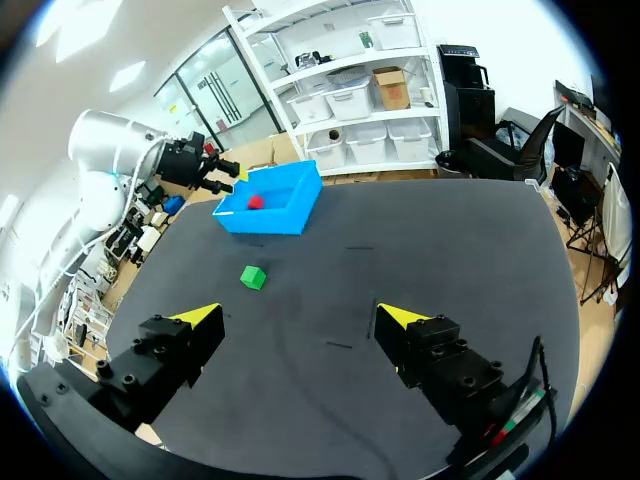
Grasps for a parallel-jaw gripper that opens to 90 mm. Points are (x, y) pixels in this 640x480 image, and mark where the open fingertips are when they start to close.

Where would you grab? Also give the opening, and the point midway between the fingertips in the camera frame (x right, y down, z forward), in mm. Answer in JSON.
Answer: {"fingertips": [[240, 290], [272, 269]], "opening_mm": 72, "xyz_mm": [-94, 84, 370]}

